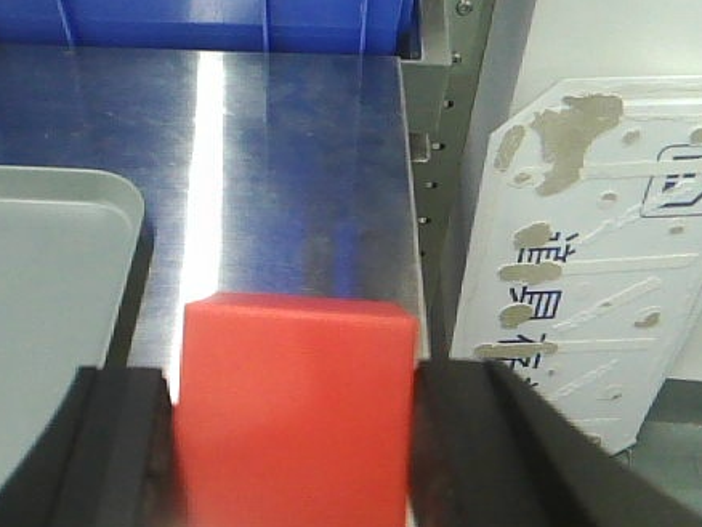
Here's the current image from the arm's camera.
**Question:** Please estimate how far the red block @ 292,426 lies from the spot at pixel 662,329.
**Answer:** approximately 105.4 cm

**Question:** How far off is the white scuffed panel @ 627,231 from whoever took this picture?
**Answer:** approximately 94.5 cm

**Question:** Let me know the depth of the red block @ 292,426.
**Answer:** approximately 11.0 cm

**Question:** For this image, determine the depth of the spot at pixel 154,412.
**Answer:** approximately 10.2 cm

**Question:** Could you tell me how far apart the white scuffed panel @ 627,231 and the spot at pixel 335,109 really are?
**Answer:** approximately 55.9 cm

**Question:** So how far away from us is the spot at pixel 590,341 in this picture?
**Answer:** approximately 108.1 cm

**Question:** Which is farther out, the spot at pixel 662,329 or the spot at pixel 520,136?
**Answer:** the spot at pixel 662,329

